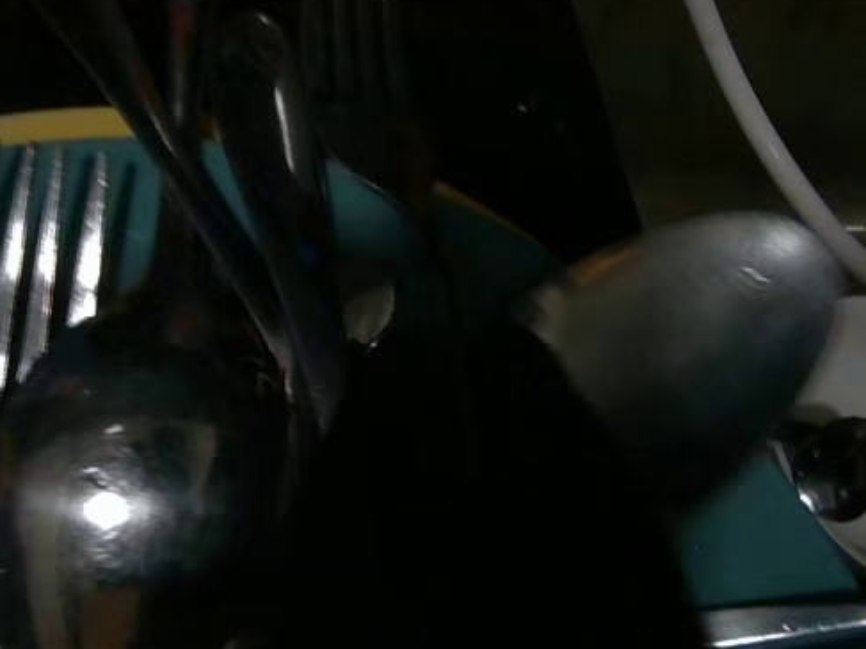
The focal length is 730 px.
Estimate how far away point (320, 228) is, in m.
0.125
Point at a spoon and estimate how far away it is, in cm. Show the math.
Pixel: (687, 333)
Edge pixels: (640, 240), (776, 418)
Size in pixels = sqrt((776 - 640)^2 + (418 - 240)^2) = 224 px
True size: about 3.2 cm
Distance from the camera = focal length * true size / size in pixels = 730 * 3.2 / 224 = 10.4 cm
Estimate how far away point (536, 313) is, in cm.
11.3
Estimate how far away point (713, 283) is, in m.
0.104
